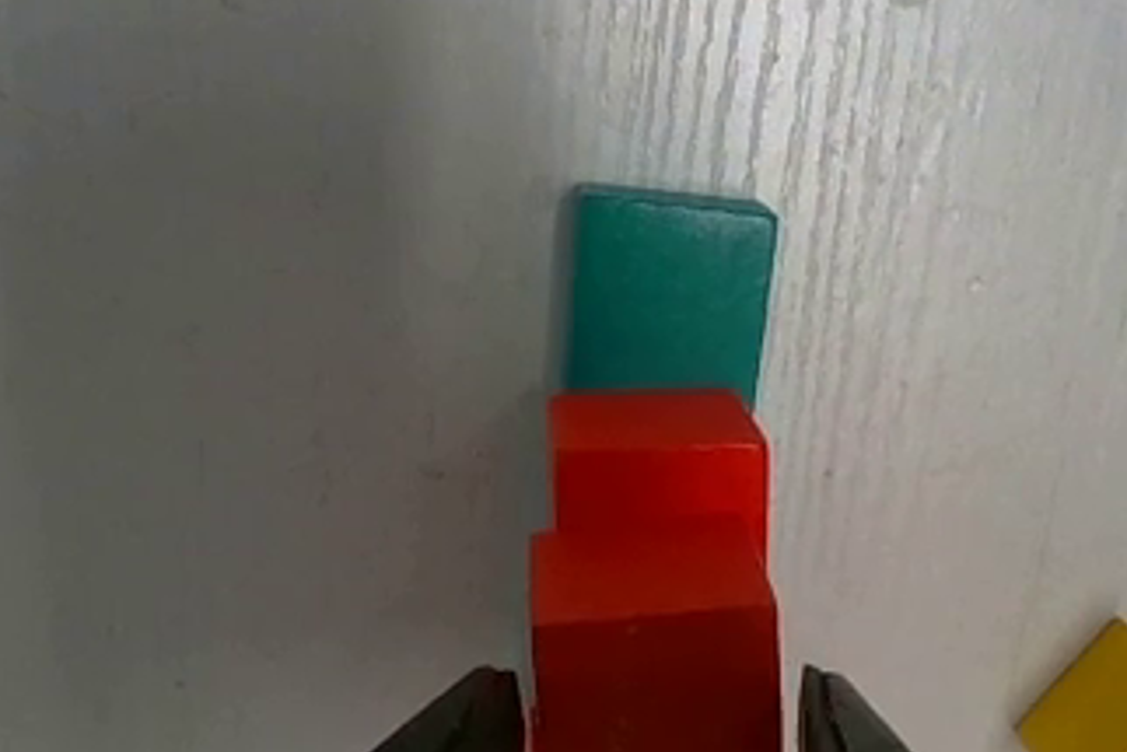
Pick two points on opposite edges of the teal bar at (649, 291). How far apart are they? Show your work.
Actual size: about 2.7 cm
Opposite edges: (560, 285), (769, 301)
Size in pixels = sqrt((769 - 560)^2 + (301 - 285)^2) = 210 px
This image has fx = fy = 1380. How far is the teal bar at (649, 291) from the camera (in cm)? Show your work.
Depth = focal length * actual size / size in pixels = 1380 * 2.7 / 210 = 17.7 cm
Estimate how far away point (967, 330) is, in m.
0.195
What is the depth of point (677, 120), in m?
0.179
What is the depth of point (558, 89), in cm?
17.5
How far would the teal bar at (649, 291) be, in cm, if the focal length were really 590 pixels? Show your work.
Depth = focal length * actual size / size in pixels = 590 * 2.7 / 210 = 7.6 cm
